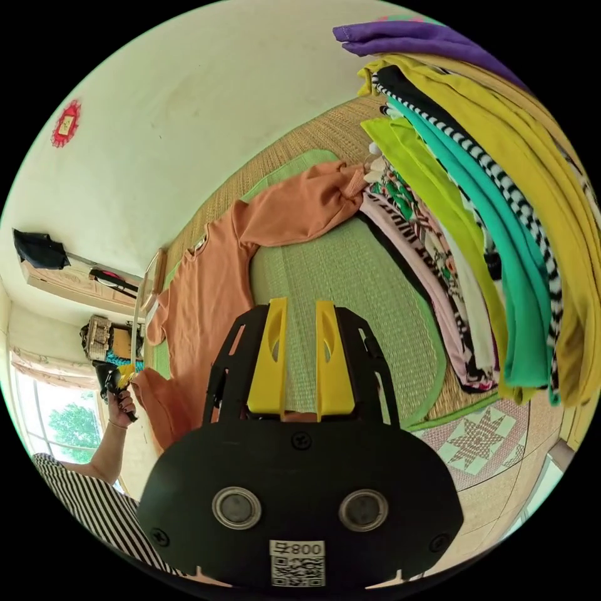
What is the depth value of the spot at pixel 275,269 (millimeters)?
Roughly 383 millimeters
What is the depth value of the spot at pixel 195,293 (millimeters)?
Roughly 584 millimeters
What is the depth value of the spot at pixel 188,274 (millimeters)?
Roughly 650 millimeters
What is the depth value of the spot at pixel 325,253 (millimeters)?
Roughly 327 millimeters
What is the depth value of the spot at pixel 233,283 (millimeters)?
Roughly 454 millimeters
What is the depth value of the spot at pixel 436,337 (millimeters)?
Roughly 201 millimeters
